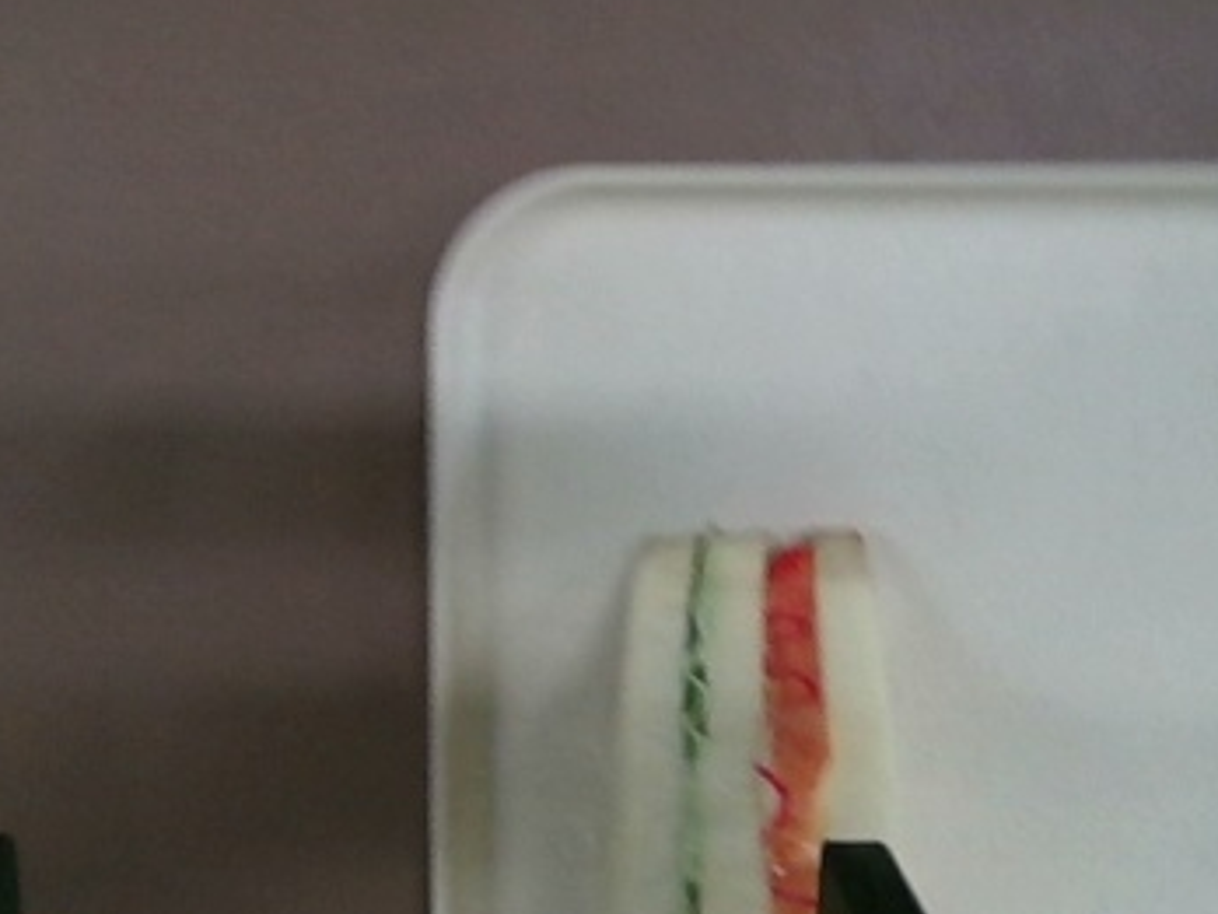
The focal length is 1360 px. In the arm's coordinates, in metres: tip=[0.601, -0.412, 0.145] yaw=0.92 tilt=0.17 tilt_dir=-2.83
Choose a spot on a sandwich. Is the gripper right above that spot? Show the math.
Sandwich: at (747, 863)
Where the gripper would land: (560, 614)
Offset right in the picture ~ 0.040 m
Offset up in the picture ~ -0.034 m
Picture right, in the arm's axes = (cos(yaw), sin(yaw)) = (cos(0.92), sin(0.92)) = (0.606, 0.796)
Picture up, in the arm's axes = (-sin(yaw), cos(yaw)) = (-0.796, 0.606)
Move = offset right * picture right + offset up * picture up = 0.040 * (0.606, 0.796) + (-0.034) * (-0.796, 0.606) = (0.051, 0.011) m
Target = tip + move = (0.601, -0.412) + (0.051, 0.011) = (0.652, -0.401) m
Distance to move = sqrt(0.051**2 + 0.011**2) = 0.052 m
Lined up (within 0.02 m)? 0.052 >= 0.02, so no
